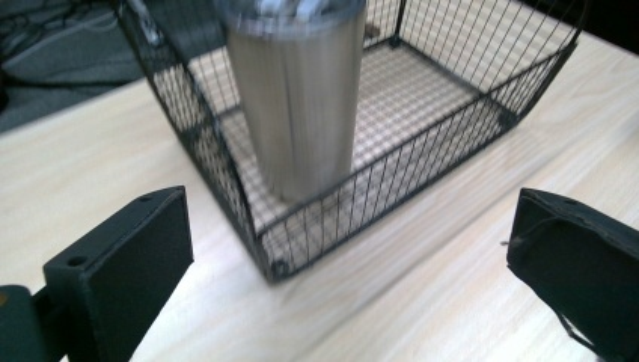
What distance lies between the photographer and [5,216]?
302mm

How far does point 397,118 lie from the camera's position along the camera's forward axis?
37.0cm

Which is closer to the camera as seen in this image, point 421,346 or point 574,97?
point 421,346

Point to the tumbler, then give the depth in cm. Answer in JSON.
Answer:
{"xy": [297, 106], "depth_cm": 20.4}

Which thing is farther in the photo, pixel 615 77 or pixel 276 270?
pixel 615 77

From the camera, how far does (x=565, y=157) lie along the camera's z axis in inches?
13.32

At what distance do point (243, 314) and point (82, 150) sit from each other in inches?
10.09

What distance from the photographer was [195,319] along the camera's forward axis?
0.251m

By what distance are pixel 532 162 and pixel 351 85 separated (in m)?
0.236

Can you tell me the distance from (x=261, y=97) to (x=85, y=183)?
236mm

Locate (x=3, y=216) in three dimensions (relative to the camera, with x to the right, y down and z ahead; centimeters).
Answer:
(-29.3, 3.3, 30.2)

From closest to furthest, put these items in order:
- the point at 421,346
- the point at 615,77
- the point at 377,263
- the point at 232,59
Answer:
1. the point at 232,59
2. the point at 421,346
3. the point at 377,263
4. the point at 615,77

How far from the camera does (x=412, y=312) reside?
25.2 cm

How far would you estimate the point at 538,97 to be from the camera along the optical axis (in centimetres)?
33.6

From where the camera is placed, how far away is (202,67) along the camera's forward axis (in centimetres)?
42.7

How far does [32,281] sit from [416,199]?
0.338 meters

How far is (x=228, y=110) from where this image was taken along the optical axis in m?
0.373

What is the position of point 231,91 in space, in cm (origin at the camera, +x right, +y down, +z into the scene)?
(-10.8, -11.1, 40.2)
